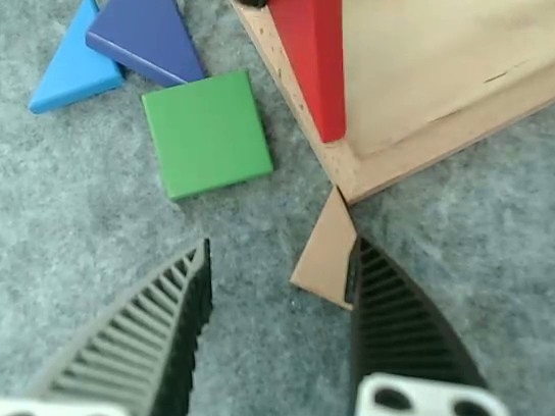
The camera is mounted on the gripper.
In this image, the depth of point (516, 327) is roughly 0.14 meters.
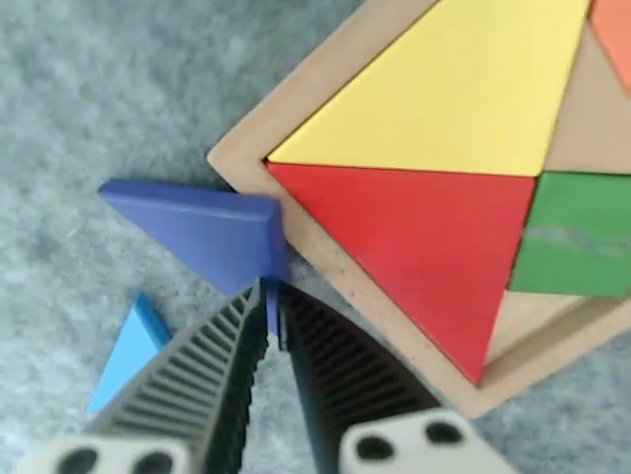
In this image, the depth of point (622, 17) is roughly 0.09 meters.
